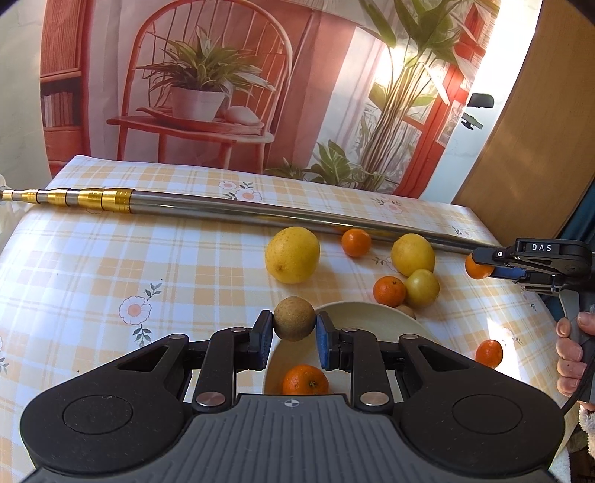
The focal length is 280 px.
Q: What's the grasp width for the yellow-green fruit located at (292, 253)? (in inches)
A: 2
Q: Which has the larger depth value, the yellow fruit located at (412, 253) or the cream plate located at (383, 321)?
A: yellow fruit
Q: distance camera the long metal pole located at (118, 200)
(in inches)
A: 11
